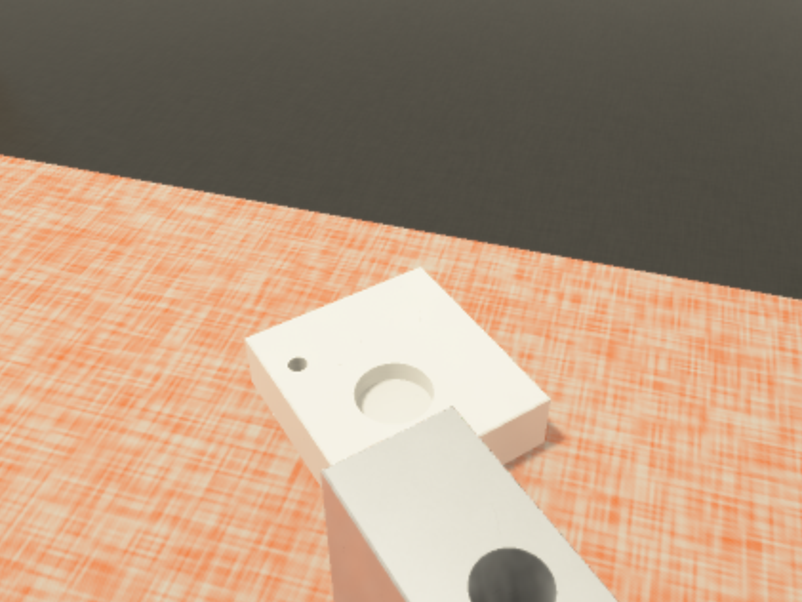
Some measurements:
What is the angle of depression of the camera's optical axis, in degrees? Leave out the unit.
43
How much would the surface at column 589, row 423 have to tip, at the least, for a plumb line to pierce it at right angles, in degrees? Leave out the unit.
0
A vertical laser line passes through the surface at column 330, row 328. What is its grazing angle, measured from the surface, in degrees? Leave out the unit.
90
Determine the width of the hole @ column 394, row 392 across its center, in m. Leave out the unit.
0.02
